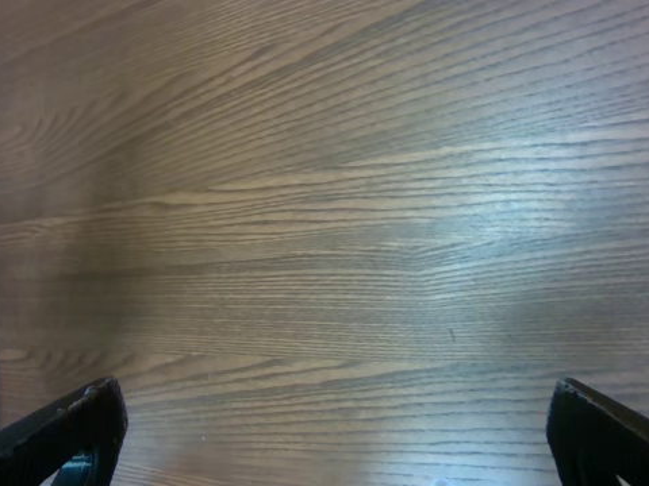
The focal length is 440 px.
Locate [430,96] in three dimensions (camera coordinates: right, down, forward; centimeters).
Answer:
(8.2, -11.3, 33.4)

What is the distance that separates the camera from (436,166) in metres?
0.333

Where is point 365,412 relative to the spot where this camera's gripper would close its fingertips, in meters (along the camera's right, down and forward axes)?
(0.032, 0.104, 0.263)

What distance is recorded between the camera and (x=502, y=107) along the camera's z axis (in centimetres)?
31.2

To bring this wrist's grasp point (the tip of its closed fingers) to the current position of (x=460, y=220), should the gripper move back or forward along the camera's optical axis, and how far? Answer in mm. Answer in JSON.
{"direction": "forward", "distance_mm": 230}

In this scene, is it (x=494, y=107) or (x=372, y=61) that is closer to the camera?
(x=494, y=107)

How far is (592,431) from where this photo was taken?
77 mm

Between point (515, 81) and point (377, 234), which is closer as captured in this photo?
point (515, 81)

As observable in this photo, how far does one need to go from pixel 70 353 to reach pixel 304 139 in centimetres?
38.0

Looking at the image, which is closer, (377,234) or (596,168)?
(596,168)

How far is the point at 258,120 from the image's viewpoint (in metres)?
0.402

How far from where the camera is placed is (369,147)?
356mm

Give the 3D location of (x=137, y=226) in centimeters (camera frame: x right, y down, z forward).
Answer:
(-19.9, -1.8, 46.9)

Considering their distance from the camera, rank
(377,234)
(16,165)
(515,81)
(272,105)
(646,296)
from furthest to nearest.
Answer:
(16,165), (272,105), (377,234), (515,81), (646,296)

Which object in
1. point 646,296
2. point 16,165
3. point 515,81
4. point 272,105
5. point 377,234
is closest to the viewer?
point 646,296

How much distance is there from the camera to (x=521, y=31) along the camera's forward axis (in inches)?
12.04

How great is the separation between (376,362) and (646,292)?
7.64 inches

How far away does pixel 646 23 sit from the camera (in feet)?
0.898

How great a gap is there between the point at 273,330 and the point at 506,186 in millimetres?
229

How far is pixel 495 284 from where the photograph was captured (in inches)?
12.39

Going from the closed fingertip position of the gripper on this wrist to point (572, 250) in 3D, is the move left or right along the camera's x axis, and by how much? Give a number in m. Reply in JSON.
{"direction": "right", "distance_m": 0.167}

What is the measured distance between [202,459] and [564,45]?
0.471 meters

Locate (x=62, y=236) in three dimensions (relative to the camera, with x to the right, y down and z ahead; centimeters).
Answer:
(-31.0, -0.7, 52.3)

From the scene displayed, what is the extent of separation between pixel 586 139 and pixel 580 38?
0.069 m

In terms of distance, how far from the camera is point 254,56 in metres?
0.404

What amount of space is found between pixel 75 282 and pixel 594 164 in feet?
1.744

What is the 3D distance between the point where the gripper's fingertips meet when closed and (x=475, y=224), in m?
0.255
